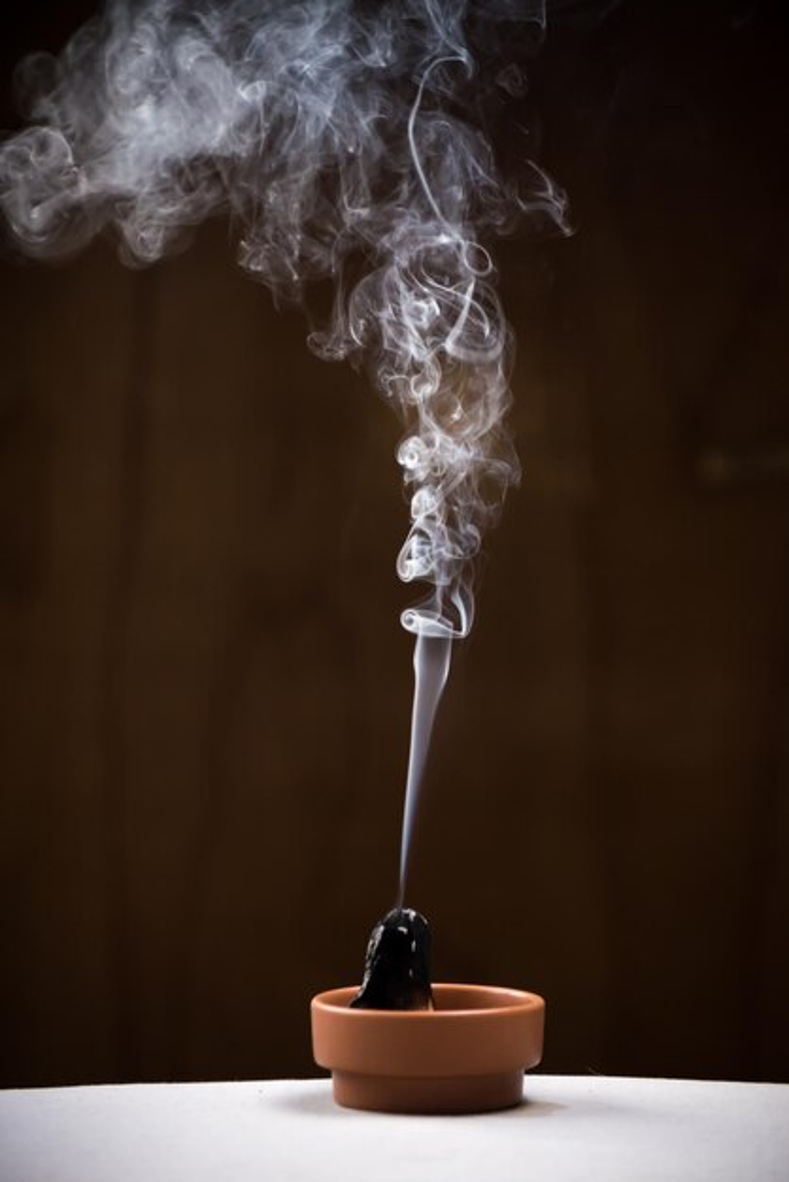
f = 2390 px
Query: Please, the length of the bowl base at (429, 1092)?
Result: 5.7 cm.
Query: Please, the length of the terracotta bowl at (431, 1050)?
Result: 6.9 cm.
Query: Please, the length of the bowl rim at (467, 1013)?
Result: 7.5 cm.
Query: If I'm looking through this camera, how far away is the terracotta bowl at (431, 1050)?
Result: 71.8 cm.
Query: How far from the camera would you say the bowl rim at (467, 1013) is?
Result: 72.3 cm.
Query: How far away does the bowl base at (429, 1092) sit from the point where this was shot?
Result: 72.3 cm.
